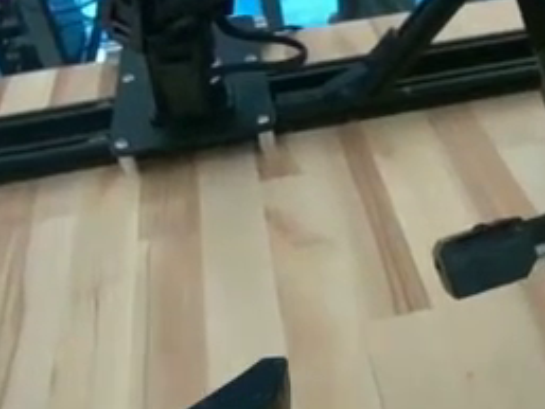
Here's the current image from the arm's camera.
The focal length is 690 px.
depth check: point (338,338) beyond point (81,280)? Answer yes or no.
No
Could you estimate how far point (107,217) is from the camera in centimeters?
Approximately 51 cm
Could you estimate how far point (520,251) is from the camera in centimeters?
Approximately 23 cm
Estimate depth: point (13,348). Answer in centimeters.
Approximately 42 cm
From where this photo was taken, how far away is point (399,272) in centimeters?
Approximately 42 cm
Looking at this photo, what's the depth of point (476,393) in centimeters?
Approximately 34 cm
